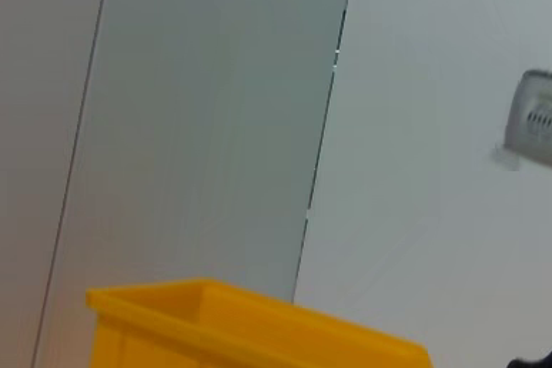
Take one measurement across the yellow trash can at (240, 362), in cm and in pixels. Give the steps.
Physical size ≈ 21.9 cm
Endpoints: (92, 362), (430, 362)
Apparent size = 430 - 92 = 338 px
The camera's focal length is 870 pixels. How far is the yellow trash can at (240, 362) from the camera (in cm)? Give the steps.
Depth = focal length × physical size / apparent size = 870 × 21.9 / 338 = 56.4 cm
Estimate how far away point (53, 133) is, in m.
0.587
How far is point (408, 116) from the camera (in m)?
0.917
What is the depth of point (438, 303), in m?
0.887
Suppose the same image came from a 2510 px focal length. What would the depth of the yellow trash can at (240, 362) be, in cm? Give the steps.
Depth = focal length × physical size / apparent size = 2510 × 21.9 / 338 = 162.6 cm
